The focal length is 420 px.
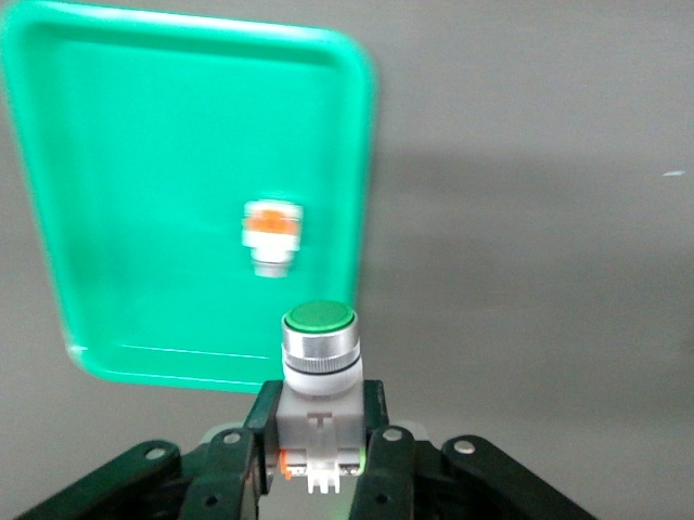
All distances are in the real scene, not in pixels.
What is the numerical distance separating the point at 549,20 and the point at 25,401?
63.7cm

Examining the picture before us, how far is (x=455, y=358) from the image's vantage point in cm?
44.1

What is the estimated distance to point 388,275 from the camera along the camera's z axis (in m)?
0.399

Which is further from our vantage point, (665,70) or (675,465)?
(675,465)

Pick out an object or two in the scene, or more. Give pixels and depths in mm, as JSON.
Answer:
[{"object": "white-bodied green button", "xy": [319, 351], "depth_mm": 136}]

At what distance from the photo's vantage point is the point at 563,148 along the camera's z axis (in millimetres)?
346

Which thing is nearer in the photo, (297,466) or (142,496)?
(142,496)

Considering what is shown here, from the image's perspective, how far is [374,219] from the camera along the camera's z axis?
37.4cm

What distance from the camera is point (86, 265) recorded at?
38.1 centimetres

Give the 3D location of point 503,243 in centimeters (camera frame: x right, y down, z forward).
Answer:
(14.0, -2.0, 38.3)

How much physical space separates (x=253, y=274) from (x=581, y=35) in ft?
1.087

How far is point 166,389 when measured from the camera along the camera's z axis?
0.464m

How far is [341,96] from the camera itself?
1.048ft

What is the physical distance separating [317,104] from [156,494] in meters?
0.293

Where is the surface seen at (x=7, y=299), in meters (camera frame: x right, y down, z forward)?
(-0.342, 0.035, 0.415)

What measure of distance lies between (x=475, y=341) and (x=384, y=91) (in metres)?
0.260

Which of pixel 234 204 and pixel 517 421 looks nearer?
pixel 234 204

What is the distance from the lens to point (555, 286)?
0.403 meters
